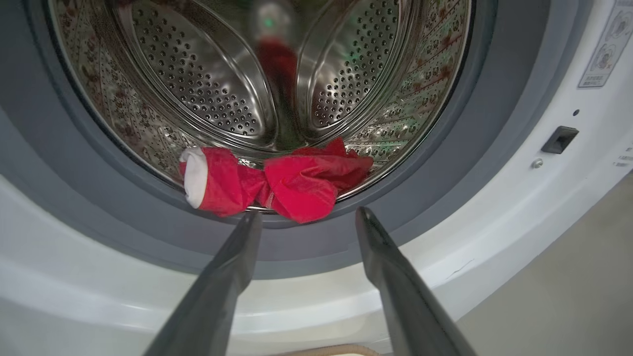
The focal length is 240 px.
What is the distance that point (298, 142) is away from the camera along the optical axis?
1.680ft

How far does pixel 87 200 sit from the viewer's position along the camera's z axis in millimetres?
140

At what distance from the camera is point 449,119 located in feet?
0.681

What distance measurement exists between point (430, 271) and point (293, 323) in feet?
0.498

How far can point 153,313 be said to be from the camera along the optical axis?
0.198 metres

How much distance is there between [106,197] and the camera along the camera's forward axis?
15.3 cm

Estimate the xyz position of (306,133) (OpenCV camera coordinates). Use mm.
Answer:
(-14, -80, 506)

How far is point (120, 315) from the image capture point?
0.187m

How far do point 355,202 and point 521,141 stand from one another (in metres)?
0.147

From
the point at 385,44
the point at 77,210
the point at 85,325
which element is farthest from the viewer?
the point at 385,44

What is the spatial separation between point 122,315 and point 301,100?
1.277ft

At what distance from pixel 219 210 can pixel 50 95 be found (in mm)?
133

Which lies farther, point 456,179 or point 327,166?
point 327,166

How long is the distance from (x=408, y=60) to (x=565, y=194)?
0.314 m

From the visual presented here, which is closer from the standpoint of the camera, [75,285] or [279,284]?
[75,285]

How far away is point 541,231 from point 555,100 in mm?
132

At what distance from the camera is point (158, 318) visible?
0.663 feet

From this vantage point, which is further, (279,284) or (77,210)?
(279,284)

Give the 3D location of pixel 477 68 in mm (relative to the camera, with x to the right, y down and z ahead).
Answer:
(121, -77, 175)

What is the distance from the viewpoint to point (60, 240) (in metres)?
0.134

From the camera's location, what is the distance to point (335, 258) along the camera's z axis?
20.8 cm

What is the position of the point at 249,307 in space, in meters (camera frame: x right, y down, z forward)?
(-0.062, 0.132, 0.235)

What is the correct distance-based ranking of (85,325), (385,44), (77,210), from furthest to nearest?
1. (385,44)
2. (85,325)
3. (77,210)
